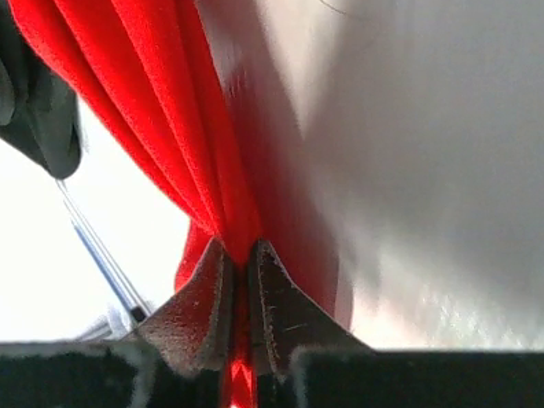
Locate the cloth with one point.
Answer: <132, 35>
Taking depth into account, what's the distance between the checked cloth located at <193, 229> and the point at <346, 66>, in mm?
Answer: Not found.
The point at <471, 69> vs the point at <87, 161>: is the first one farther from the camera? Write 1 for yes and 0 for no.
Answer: 0
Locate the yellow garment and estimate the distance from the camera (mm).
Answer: No yellow garment visible.
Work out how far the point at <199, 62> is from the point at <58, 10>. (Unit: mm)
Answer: 41 millimetres.
